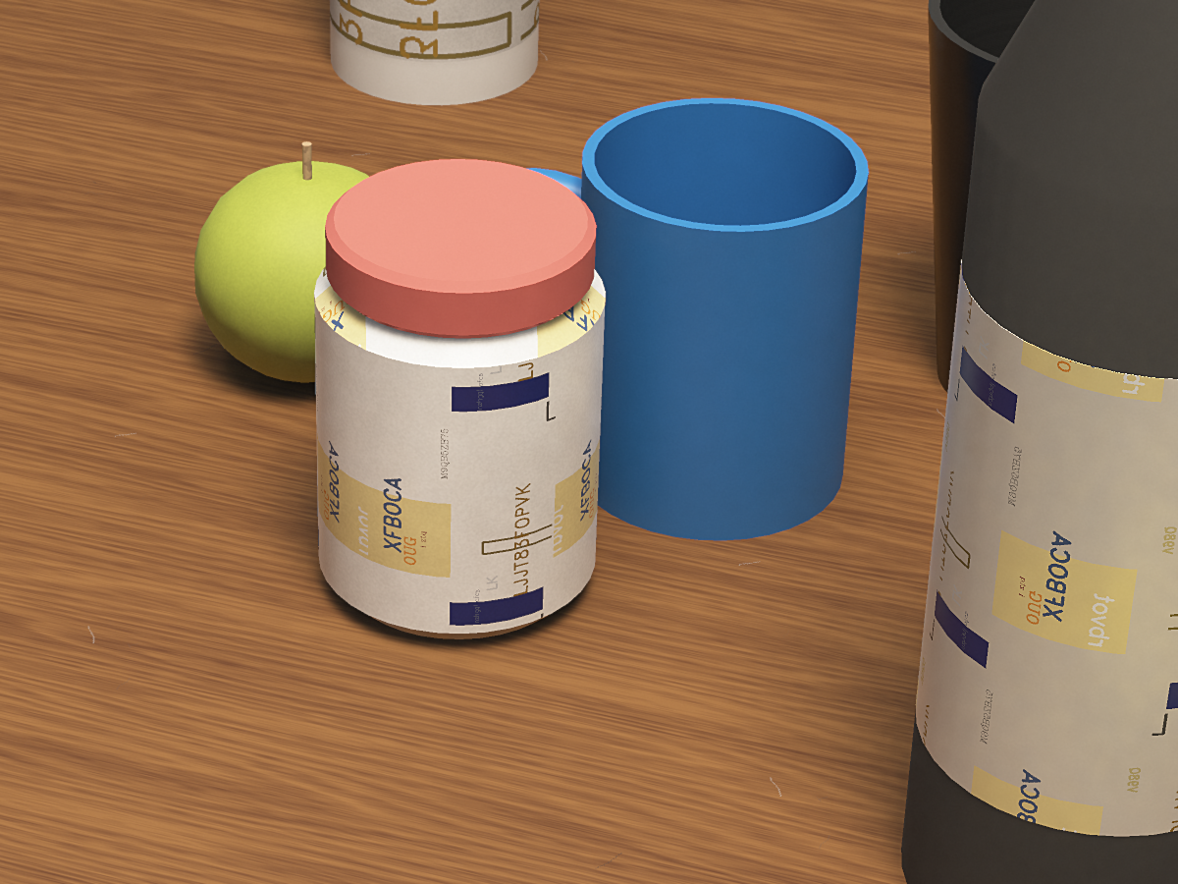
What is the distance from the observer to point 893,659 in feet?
2.641

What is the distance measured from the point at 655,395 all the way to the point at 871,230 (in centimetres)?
18.1

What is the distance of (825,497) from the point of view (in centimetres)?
85.8

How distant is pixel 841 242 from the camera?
2.676ft

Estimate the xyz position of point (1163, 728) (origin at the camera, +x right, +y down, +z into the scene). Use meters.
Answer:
(0.116, 0.058, 0.673)

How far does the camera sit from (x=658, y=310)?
81.4 centimetres

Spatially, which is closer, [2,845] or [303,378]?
[2,845]

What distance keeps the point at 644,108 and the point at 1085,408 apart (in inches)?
9.58

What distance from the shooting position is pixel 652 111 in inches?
33.50

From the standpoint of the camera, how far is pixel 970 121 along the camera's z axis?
2.792 ft

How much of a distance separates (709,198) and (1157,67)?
0.274 metres

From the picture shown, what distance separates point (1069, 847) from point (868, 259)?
314 millimetres

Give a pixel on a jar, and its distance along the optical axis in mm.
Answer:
[458,397], 763 mm

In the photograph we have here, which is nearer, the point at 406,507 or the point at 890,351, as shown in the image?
the point at 406,507

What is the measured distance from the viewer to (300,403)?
89.6cm

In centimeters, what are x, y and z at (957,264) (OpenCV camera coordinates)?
(9.7, -4.7, 88.1)

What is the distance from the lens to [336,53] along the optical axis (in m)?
1.061

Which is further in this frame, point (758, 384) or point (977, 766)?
point (758, 384)
